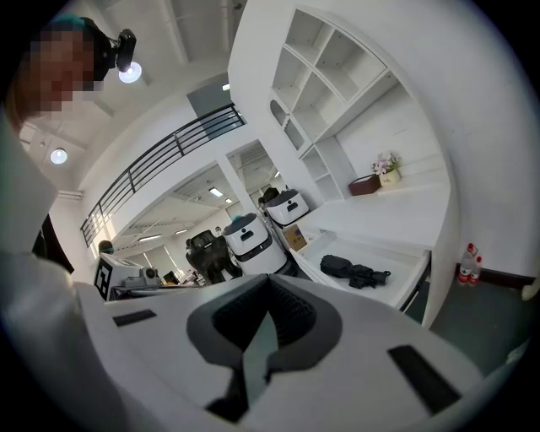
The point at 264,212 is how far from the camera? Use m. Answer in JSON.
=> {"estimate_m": 2.18}
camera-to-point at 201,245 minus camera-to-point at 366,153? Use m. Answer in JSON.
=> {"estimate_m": 0.57}
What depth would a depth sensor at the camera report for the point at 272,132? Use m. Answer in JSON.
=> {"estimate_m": 1.81}
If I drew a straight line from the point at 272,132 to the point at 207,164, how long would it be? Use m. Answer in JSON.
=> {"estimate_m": 1.50}
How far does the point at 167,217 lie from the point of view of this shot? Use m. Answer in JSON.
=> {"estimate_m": 4.02}
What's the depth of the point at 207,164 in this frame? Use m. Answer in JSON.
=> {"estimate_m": 2.42}
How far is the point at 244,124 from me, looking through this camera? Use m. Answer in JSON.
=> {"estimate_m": 2.59}
